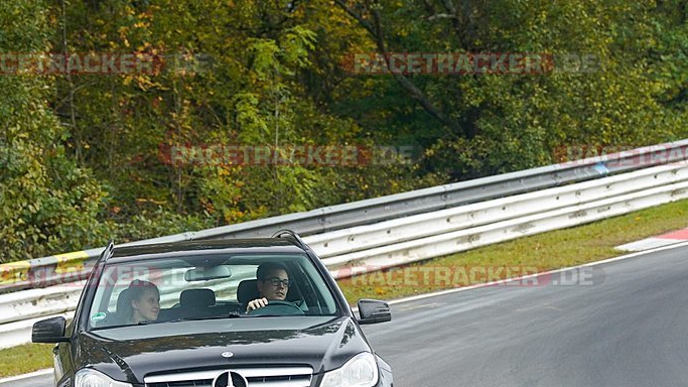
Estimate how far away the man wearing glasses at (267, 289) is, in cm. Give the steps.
Edges: (271, 262), (256, 309)
Physical size ~ 32.1 cm
Apparent size = sqrt((271 - 256)**2 + (309 - 262)**2) = 49 px
Focal length ~ 2820 px
Depth = focal length * physical size / apparent size = 2820 * 32.1 / 49 = 1847.4 cm
